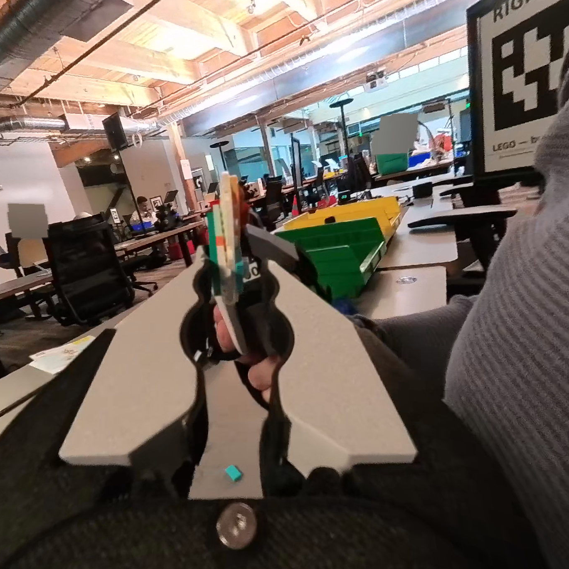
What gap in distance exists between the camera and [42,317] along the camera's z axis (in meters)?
3.922

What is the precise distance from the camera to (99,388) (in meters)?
0.070

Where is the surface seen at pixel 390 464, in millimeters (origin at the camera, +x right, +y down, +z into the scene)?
(19, 34, 64)

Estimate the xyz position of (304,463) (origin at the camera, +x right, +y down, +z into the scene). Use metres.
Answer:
(0.004, 0.039, 0.071)

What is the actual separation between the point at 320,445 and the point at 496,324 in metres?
0.108

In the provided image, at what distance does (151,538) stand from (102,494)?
14 mm

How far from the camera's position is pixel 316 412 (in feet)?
0.236

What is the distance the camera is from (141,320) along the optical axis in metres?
0.093

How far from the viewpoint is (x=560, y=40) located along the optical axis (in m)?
0.568

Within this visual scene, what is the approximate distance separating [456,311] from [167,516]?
307mm

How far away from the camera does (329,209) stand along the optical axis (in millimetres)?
1114

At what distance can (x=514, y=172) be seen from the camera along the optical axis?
0.680m

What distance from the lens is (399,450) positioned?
2.63 inches

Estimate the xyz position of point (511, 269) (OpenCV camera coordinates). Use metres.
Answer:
(0.090, -0.005, 0.150)

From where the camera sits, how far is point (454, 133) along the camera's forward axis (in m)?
4.830

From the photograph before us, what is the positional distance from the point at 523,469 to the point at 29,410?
14.0cm

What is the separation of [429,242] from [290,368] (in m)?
0.859

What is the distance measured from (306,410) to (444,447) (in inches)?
1.07
